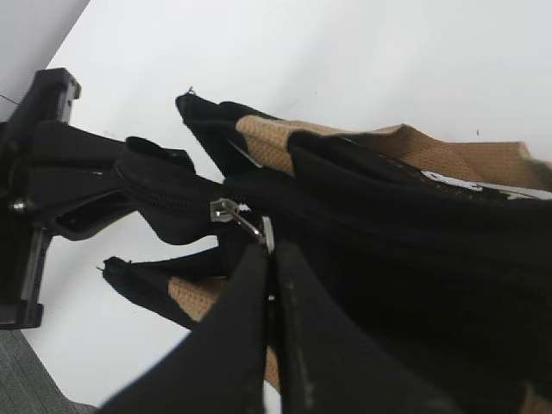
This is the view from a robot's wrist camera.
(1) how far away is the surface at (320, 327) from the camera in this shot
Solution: 0.078 m
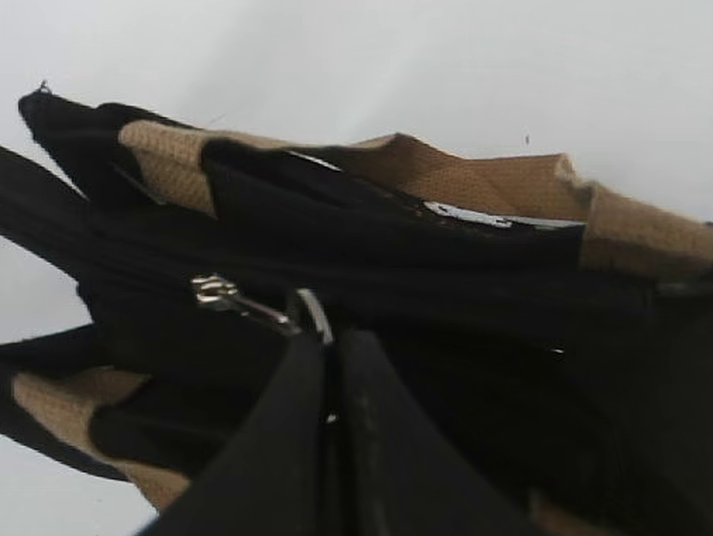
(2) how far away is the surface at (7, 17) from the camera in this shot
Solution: 0.536 m
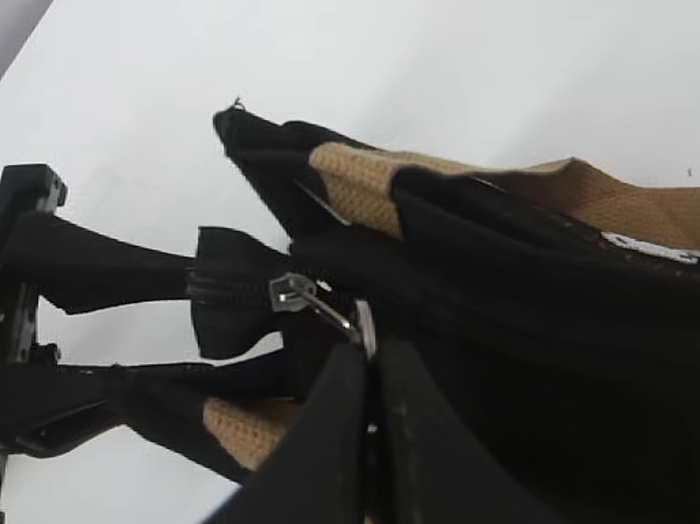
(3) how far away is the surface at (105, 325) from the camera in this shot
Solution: 0.496 m
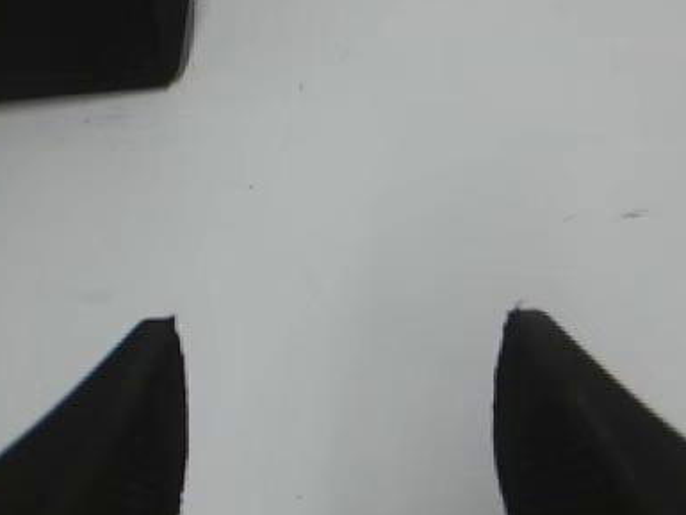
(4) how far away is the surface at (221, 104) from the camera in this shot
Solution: 0.420 m
